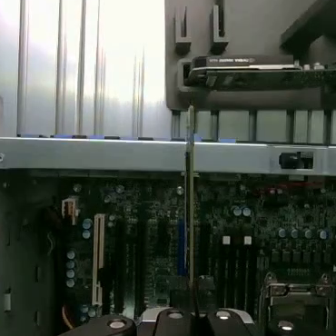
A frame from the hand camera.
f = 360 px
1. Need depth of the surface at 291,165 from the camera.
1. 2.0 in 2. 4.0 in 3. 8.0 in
3
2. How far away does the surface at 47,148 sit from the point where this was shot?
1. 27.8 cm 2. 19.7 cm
2
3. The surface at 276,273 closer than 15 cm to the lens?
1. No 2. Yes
1
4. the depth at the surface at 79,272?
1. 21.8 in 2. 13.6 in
2
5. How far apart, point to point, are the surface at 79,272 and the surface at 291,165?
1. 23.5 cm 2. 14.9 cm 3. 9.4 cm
1
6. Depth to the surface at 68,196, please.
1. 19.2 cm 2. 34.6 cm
2
